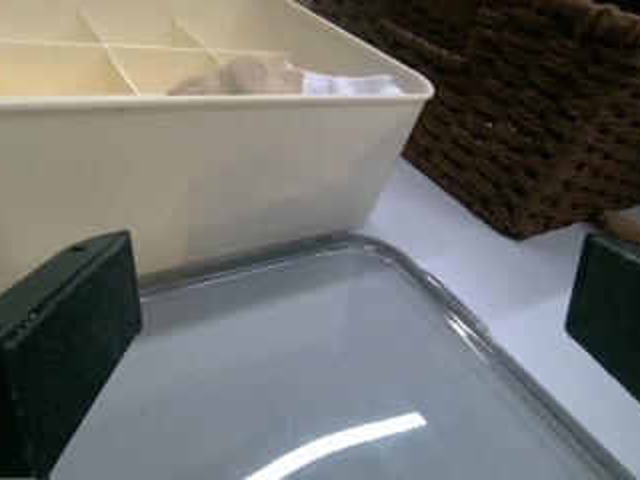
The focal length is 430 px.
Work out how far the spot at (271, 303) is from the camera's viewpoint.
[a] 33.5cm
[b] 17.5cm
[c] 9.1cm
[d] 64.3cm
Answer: b
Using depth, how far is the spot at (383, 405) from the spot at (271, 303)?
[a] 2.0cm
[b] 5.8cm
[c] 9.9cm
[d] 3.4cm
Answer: b
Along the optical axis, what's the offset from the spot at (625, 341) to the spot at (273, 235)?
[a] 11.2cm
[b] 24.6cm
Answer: a
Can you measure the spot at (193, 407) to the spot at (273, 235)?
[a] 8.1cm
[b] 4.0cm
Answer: a
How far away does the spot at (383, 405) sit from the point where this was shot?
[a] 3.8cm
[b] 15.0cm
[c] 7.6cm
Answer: b
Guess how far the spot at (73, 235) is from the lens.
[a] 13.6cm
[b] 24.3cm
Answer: a
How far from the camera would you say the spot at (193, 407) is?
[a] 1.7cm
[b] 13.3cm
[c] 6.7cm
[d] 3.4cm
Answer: b
